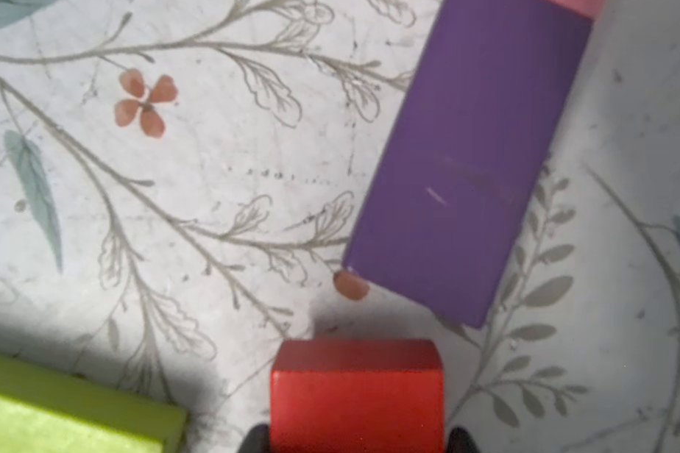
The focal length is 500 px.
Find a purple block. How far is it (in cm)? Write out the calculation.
Pixel: (472, 134)
Opposite edges: (397, 118), (538, 172)
Apparent span = sqrt((538 - 397)**2 + (172 - 118)**2) = 151 px
Physical span ~ 2.8 cm
Depth = focal length * physical span / apparent span = 500 * 2.8 / 151 = 9.3 cm
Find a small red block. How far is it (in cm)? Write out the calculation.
Pixel: (354, 395)
Opposite edges: (271, 448), (443, 448)
Apparent span = 443 - 271 = 172 px
Physical span ~ 2.9 cm
Depth = focal length * physical span / apparent span = 500 * 2.9 / 172 = 8.4 cm
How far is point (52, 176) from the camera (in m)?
0.10
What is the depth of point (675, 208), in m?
0.11
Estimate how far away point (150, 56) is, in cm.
10.7
